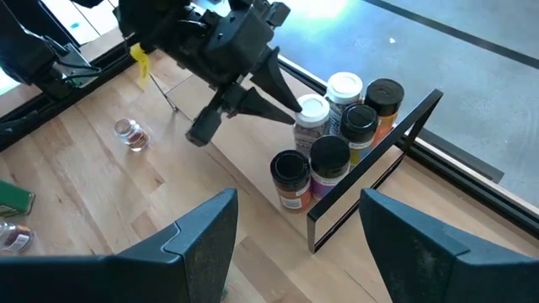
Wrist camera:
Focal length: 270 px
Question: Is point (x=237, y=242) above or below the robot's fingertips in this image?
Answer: In the image, point (x=237, y=242) is below the robot's fingertips.

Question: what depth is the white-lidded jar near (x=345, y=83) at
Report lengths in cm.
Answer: Close to 35.1 centimeters.

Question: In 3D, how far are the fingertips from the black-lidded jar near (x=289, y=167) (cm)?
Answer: Around 19.7 centimeters, I'd say.

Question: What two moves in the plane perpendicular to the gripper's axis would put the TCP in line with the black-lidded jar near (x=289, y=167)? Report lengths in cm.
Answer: Move the gripper 0.5 centimeters to the right and 6.7 centimeters down.

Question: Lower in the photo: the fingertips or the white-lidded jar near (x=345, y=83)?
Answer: The fingertips are lower in the photo.

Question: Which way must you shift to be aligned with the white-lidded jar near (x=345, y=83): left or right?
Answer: Right, no doubt.

